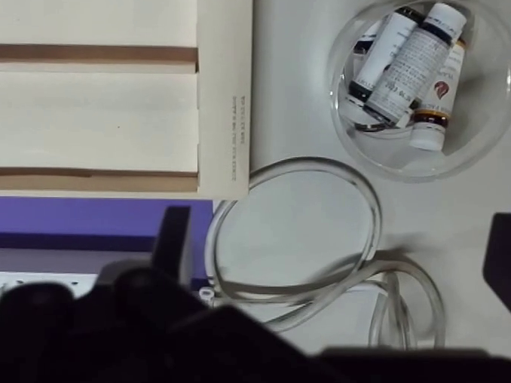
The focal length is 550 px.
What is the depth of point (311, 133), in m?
0.420
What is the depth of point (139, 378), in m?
0.116
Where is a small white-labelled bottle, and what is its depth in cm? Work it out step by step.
Location: (422, 53)
Edges: (375, 117), (456, 10)
Size in pixels = √((456 - 375)² + (117 - 10)²) = 134 px
Actual size ≈ 7.9 cm
Depth = focal length × actual size / size in pixels = 550 × 7.9 / 134 = 32.4 cm
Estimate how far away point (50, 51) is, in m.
0.388
